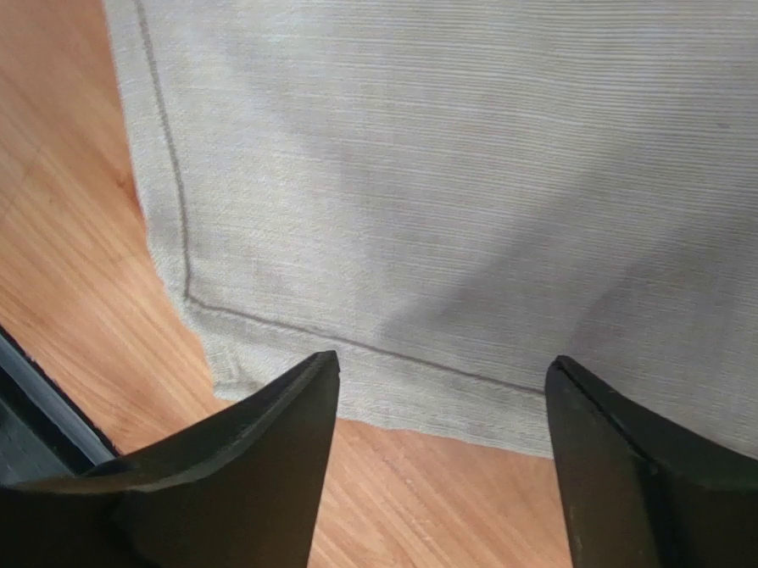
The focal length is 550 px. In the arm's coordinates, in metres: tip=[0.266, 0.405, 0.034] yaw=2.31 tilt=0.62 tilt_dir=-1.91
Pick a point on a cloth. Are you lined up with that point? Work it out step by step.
Cloth: pixel (471, 187)
Going straight down, the gripper lands at: (458, 341)
Error right in the picture ≈ 0.004 m
Error up in the picture ≈ 0.046 m
Picture right, in the arm's axes = (cos(yaw), sin(yaw)) = (cos(2.31), sin(2.31)) = (-0.674, 0.739)
Picture up, in the arm's axes = (-sin(yaw), cos(yaw)) = (-0.739, -0.674)
Move = error right * picture right + error up * picture up = 0.004 * (-0.674, 0.739) + 0.046 * (-0.739, -0.674) = (-0.037, -0.028) m
Target = tip + move = (0.266, 0.405) + (-0.037, -0.028) = (0.229, 0.377) m
Distance to move = sqrt((-0.037)^2 + (-0.028)^2) = 0.046 m
Lined up (within 0.02 m)? 0.046 >= 0.02, so no
